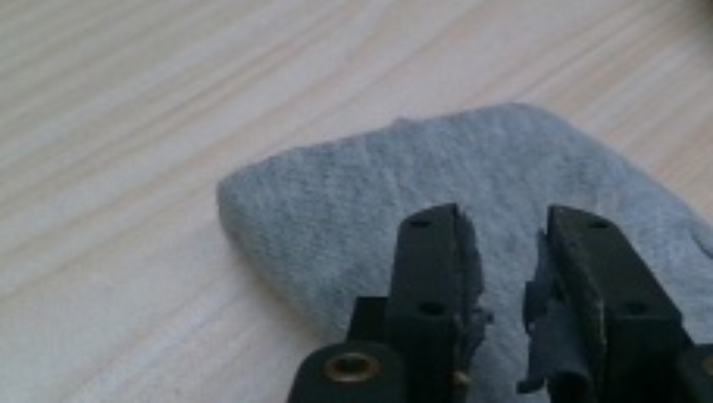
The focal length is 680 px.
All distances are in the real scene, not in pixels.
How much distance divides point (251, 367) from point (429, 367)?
7.7 cm

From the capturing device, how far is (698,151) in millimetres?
161

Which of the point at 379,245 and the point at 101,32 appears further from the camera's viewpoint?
the point at 101,32

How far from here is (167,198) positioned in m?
0.159

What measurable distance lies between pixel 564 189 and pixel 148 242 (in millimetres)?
90

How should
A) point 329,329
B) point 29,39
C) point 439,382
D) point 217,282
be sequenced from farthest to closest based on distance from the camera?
1. point 29,39
2. point 217,282
3. point 329,329
4. point 439,382

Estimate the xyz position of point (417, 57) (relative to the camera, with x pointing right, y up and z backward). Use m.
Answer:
(0.016, 0.038, -0.179)

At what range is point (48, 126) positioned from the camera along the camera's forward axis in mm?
170

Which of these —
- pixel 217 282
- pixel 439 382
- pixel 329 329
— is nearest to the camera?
pixel 439 382

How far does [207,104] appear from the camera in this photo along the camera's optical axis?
173 millimetres

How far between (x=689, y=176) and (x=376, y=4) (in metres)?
0.094

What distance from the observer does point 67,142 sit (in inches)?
6.60

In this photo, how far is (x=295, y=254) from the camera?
0.127 m

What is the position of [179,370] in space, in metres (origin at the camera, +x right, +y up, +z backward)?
(-0.034, -0.033, -0.138)

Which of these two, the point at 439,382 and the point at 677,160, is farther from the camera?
the point at 677,160

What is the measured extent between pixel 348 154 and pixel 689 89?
3.80 inches

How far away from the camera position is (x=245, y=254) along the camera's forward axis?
0.458 feet

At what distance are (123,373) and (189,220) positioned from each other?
0.116ft

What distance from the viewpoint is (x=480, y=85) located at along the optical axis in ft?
0.570

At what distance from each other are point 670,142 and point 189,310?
0.120 metres

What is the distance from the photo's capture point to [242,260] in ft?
0.493

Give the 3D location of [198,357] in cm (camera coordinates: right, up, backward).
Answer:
(-3.1, -3.1, -13.9)
